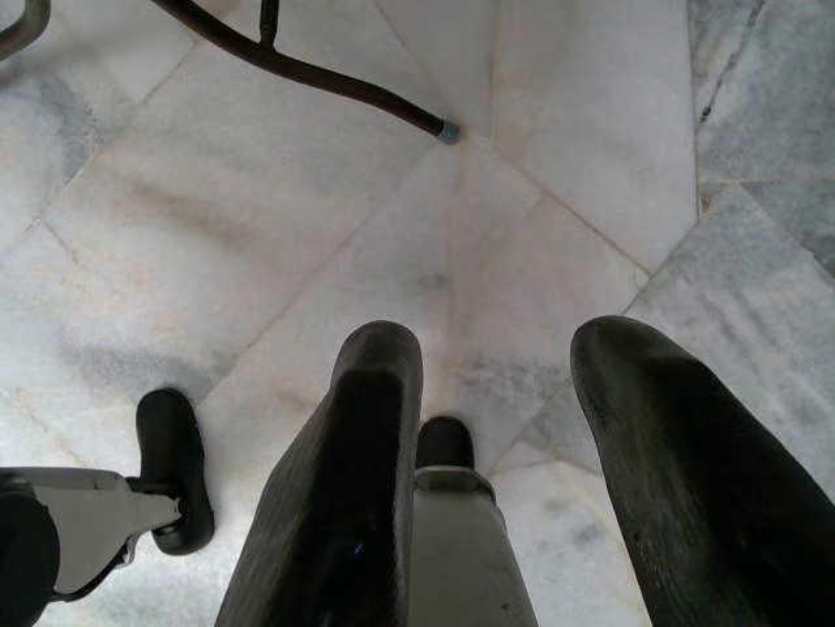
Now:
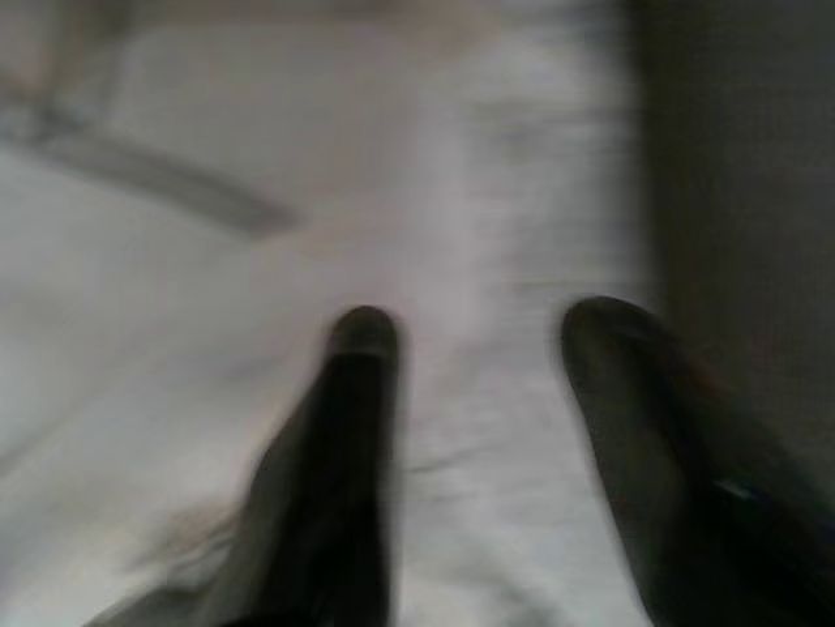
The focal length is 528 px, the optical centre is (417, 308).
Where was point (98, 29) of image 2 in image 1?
out of view
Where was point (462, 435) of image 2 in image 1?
hidden
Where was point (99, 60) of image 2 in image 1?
out of view
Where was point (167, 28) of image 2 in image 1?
out of view
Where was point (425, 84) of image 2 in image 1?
out of view
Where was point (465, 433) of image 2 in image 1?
hidden
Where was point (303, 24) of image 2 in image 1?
out of view
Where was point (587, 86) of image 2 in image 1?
out of view
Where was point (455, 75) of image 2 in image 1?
out of view
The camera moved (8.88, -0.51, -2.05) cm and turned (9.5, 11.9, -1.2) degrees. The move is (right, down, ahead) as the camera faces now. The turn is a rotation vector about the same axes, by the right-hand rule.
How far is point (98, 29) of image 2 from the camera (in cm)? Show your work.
Match in image 1: out of view, so can't triangulate
Depth ~ 80.9 cm
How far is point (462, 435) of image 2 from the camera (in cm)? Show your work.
Match in image 1: hidden, so can't triangulate
Depth ~ 68.0 cm
